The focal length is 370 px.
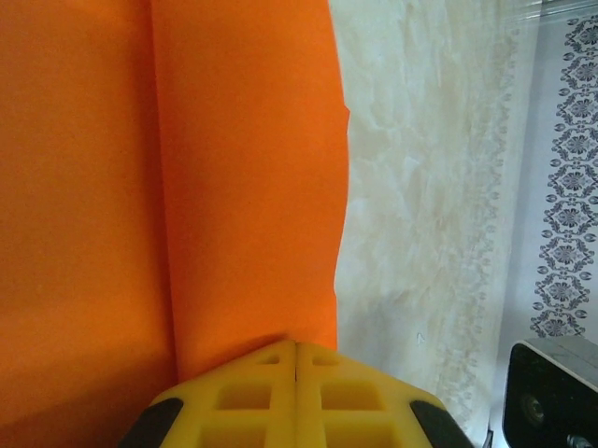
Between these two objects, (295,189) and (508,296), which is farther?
(508,296)

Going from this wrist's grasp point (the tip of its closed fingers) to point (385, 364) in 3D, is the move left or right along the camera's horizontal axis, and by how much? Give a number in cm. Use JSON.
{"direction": "right", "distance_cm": 4.3}

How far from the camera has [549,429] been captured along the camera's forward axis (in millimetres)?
121

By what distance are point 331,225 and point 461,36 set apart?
0.633 ft

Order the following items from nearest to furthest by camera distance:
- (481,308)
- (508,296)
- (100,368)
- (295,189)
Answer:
(100,368) → (295,189) → (481,308) → (508,296)

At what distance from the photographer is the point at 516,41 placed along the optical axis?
0.405 metres

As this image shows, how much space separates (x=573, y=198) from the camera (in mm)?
580

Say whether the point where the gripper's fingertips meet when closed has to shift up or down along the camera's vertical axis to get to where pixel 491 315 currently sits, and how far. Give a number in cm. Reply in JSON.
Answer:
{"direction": "down", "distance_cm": 7.8}

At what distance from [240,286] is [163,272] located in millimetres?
17

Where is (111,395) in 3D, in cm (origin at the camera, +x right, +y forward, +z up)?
(-3.2, 6.4, -3.0)

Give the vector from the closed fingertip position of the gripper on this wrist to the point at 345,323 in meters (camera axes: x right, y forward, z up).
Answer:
(0.018, 0.040, -0.001)

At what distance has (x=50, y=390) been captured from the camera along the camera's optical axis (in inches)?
2.21

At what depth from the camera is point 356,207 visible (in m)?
0.131

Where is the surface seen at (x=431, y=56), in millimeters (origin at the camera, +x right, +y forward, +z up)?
(68, 180, 84)

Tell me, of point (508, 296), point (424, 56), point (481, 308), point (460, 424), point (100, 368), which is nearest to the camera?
point (100, 368)

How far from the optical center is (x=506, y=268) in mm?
538

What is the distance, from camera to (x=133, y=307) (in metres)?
0.065

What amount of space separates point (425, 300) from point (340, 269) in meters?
0.109

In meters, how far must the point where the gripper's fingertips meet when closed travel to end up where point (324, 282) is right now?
0.022

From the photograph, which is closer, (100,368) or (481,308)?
(100,368)

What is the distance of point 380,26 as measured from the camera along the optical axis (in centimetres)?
13.3

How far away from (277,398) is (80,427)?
0.033 metres

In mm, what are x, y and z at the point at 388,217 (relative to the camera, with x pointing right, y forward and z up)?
(40, 156, 4)

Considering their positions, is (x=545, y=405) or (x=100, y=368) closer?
(x=100, y=368)

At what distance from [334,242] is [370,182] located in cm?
4.9

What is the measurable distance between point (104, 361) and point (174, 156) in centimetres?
3.8

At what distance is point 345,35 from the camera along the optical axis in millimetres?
114
